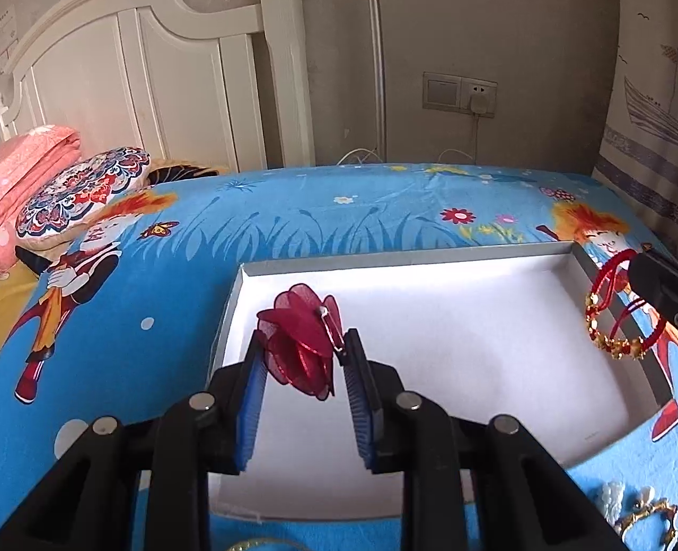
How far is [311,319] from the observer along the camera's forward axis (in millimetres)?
108

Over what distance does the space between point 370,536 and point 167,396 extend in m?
0.150

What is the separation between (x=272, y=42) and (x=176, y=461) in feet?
2.460

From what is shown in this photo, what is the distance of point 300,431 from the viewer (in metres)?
0.167

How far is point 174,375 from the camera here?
197 mm

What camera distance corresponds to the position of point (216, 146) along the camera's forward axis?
2.541 ft

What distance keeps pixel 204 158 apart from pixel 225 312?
29.85 inches

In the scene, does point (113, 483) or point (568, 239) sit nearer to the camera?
point (113, 483)

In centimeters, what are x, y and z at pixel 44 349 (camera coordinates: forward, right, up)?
(20.1, -26.2, -7.2)

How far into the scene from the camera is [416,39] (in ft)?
1.867

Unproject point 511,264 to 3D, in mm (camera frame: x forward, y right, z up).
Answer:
(248, 145, 7)

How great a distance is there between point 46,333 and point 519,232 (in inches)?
19.37

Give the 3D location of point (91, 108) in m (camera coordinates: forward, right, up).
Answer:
(0.729, -0.790, 0.538)

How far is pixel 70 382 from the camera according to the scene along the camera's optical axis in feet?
0.593

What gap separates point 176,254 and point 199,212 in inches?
2.96

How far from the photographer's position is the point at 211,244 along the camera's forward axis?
1.014ft

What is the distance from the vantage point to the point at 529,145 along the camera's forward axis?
0.665m

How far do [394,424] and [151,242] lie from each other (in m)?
0.329

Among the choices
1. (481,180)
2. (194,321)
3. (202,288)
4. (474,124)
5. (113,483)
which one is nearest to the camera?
(113,483)

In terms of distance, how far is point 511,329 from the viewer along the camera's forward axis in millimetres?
214

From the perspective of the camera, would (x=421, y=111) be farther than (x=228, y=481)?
Yes

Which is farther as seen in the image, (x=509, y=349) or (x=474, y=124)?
(x=474, y=124)

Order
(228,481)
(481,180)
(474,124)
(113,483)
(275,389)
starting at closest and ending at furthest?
(113,483)
(228,481)
(275,389)
(481,180)
(474,124)
